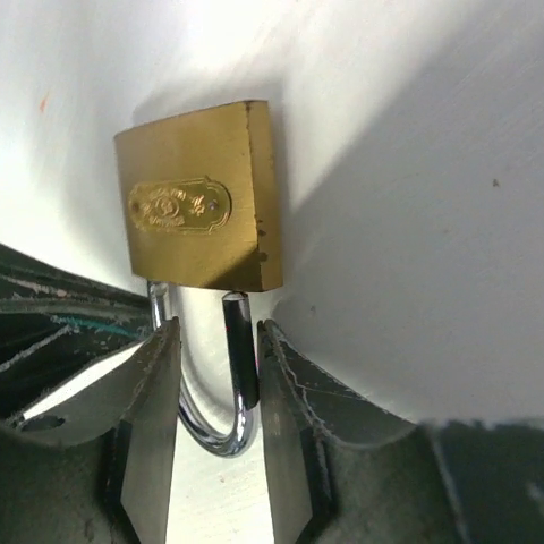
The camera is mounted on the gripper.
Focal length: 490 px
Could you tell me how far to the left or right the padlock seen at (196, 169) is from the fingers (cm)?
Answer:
0.6 cm left
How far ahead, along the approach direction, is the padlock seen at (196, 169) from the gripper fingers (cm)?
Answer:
2.6 cm
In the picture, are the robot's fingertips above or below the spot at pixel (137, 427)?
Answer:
above
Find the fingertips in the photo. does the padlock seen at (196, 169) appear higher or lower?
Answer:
higher
